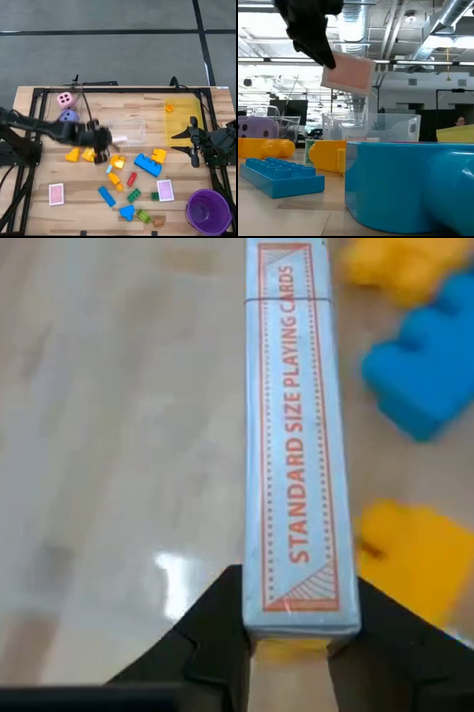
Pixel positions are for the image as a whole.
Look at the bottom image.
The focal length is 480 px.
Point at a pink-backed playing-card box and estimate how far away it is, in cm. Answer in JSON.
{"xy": [287, 430], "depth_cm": 8.6}
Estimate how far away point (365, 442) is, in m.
0.285
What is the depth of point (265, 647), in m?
0.083
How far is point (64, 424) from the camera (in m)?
0.306
